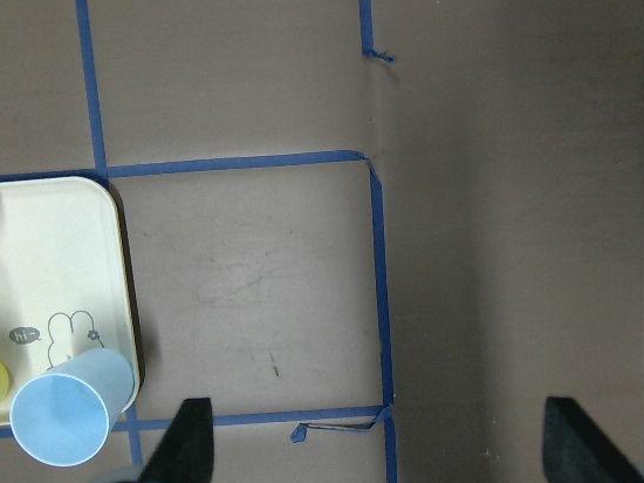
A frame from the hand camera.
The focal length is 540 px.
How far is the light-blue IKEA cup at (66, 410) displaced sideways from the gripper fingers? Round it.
Should be 0.25 m left.
